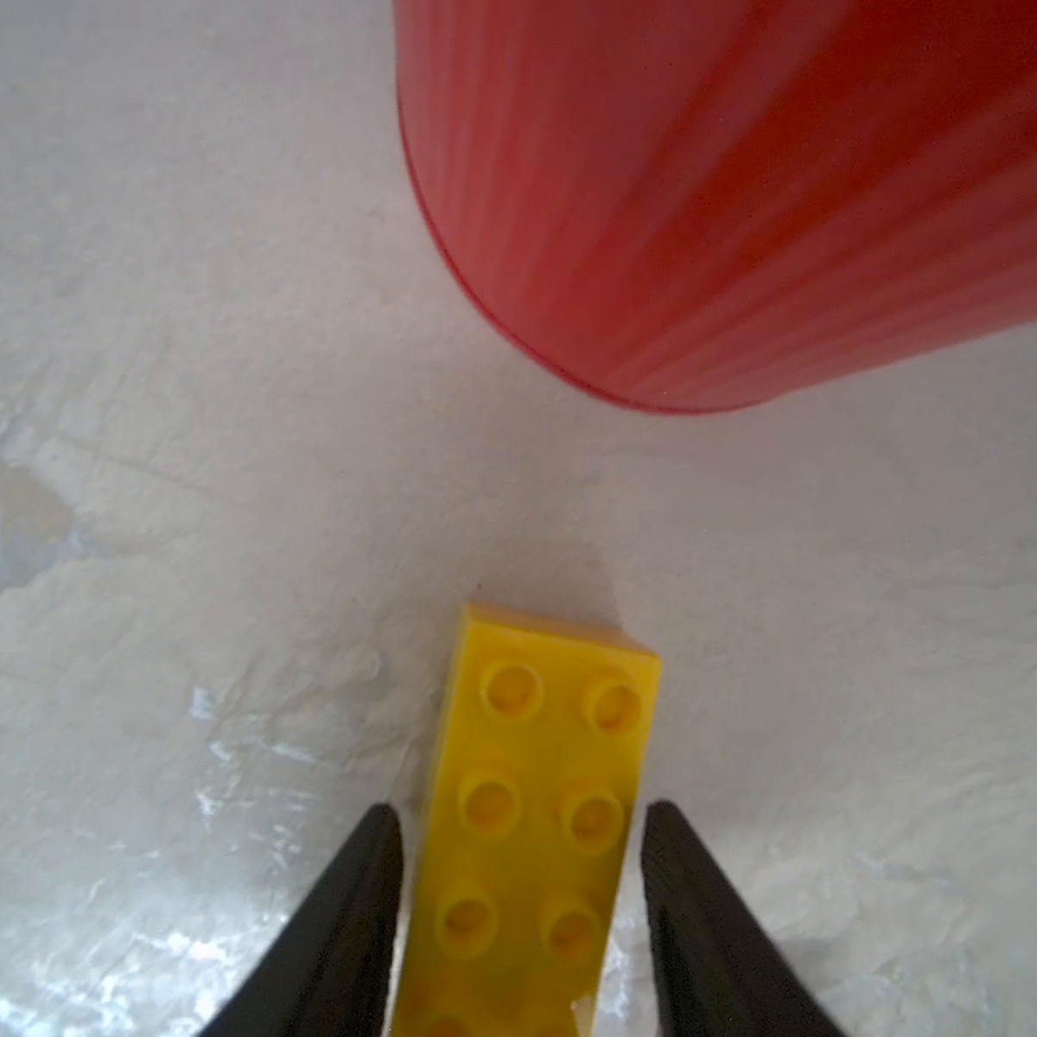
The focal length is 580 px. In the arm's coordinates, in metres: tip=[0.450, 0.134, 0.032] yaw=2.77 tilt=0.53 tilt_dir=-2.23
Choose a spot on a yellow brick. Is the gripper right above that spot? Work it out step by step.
Yellow brick: pixel (545, 717)
Going straight down, the gripper lands at: (526, 845)
Gap right in the picture ≈ 0.003 m
Gap up in the picture ≈ 0.020 m
Picture right, in the arm's axes = (cos(yaw), sin(yaw)) = (cos(2.77), sin(2.77)) = (-0.932, 0.363)
Picture up, in the arm's axes = (-sin(yaw), cos(yaw)) = (-0.363, -0.932)
Move = gap right × picture right + gap up × picture up = 0.003 × (-0.932, 0.363) + 0.020 × (-0.363, -0.932) = (-0.010, -0.018) m
Goal = tip + move = (0.450, 0.134) + (-0.010, -0.018) = (0.440, 0.116) m
Distance to move = √((-0.010)² + (-0.018)²) = 0.021 m
Lined up (within 0.02 m)? 0.021 ≥ 0.02, so no
